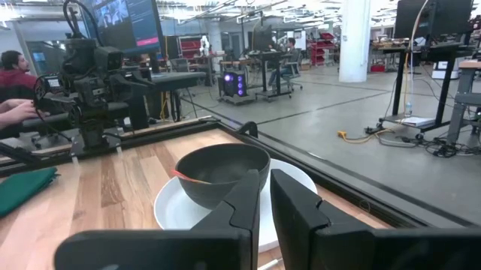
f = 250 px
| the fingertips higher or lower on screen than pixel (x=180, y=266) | higher |
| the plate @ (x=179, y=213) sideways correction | 111 mm to the left |
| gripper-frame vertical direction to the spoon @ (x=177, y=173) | down |
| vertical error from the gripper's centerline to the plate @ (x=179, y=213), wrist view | 200 mm down |
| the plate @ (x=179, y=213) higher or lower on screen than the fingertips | lower |
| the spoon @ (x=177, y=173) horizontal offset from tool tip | 106 mm to the left |
